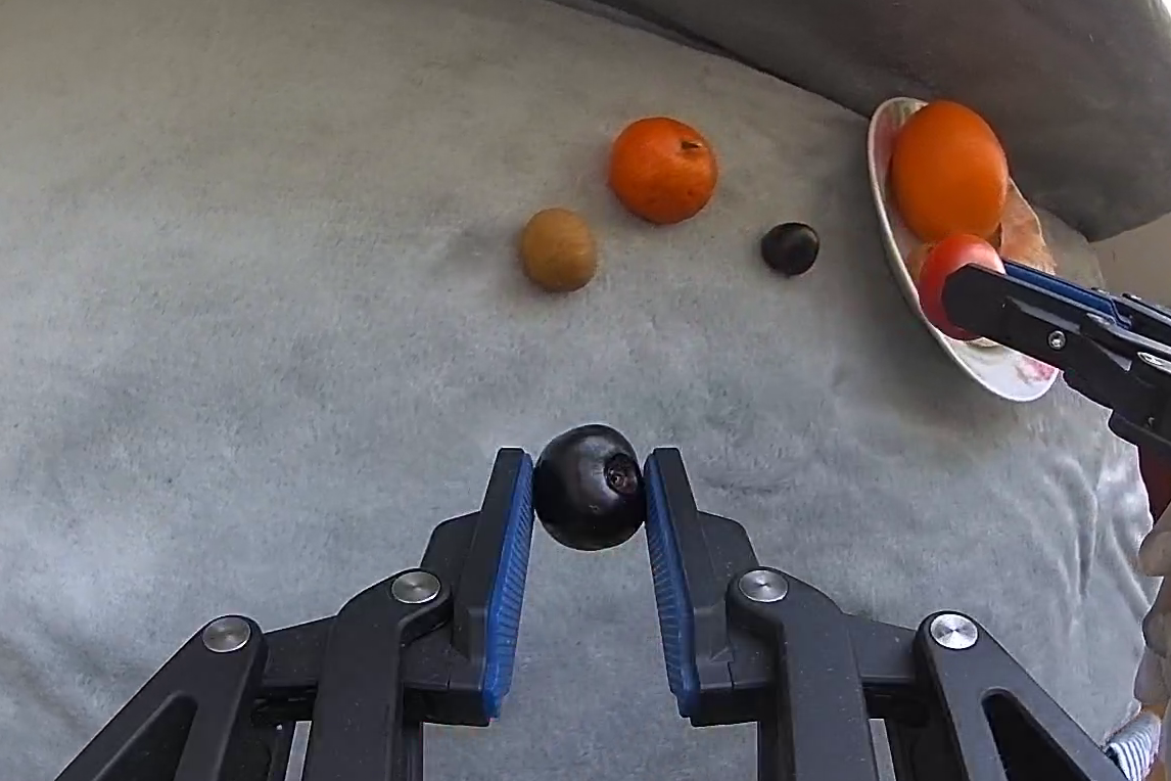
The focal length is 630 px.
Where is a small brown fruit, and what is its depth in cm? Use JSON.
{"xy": [558, 246], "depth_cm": 20.0}
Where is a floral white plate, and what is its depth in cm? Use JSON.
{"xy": [1000, 370], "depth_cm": 27.7}
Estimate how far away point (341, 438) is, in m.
0.17
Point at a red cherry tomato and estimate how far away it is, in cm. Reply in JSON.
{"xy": [955, 250], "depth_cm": 16.8}
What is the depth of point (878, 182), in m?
0.27
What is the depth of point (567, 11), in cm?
27.1
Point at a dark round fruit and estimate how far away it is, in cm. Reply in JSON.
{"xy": [587, 476], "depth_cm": 11.3}
